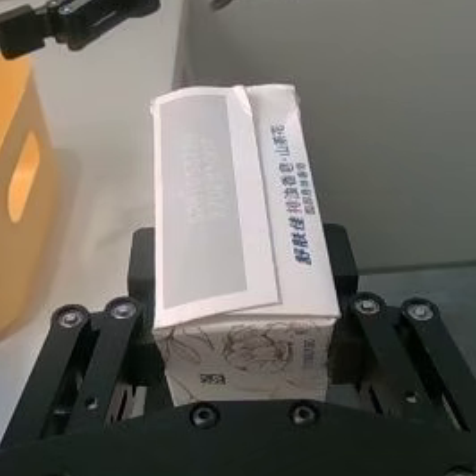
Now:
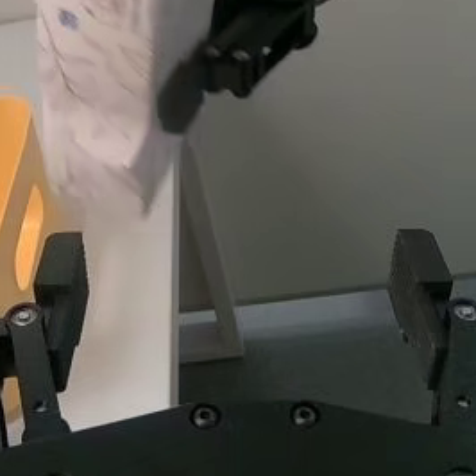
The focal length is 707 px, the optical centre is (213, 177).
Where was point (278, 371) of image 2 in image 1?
hidden
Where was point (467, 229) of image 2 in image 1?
[464, 218]
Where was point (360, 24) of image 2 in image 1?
[360, 10]
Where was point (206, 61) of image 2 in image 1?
moved
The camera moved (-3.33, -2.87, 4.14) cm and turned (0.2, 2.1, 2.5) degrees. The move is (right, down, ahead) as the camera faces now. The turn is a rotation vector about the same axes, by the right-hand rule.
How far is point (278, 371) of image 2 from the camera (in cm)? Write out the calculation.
Match in image 1: hidden, so can't triangulate
Estimated depth: about 117.6 cm
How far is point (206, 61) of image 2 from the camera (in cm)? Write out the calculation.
Match in image 1: it moved, so can't triangulate
Estimated depth: about 24.6 cm
